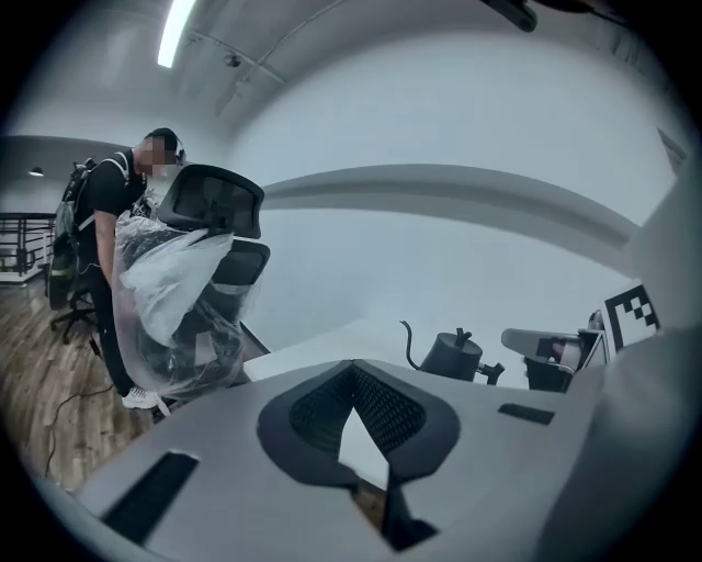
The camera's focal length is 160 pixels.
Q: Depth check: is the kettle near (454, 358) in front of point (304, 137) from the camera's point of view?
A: Yes.
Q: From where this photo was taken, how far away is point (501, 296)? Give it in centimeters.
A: About 52.5cm.
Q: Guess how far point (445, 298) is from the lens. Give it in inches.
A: About 25.6in.
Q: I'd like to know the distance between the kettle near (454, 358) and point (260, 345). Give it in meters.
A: About 1.720m.
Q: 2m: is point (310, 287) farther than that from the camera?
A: No.
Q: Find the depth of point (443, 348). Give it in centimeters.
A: About 29.2cm.
